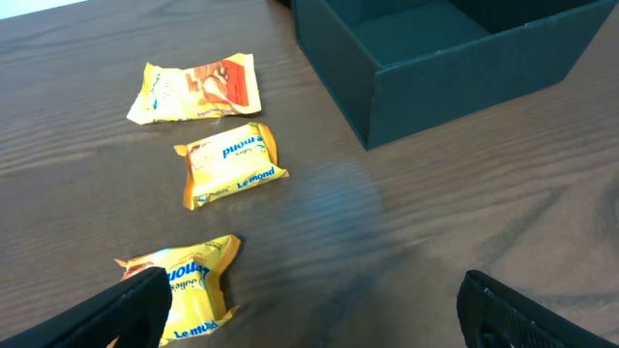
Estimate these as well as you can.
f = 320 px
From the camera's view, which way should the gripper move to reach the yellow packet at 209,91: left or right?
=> left
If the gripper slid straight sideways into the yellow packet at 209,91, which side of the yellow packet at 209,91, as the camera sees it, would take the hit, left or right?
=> right
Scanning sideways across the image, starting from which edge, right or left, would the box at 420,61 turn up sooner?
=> right
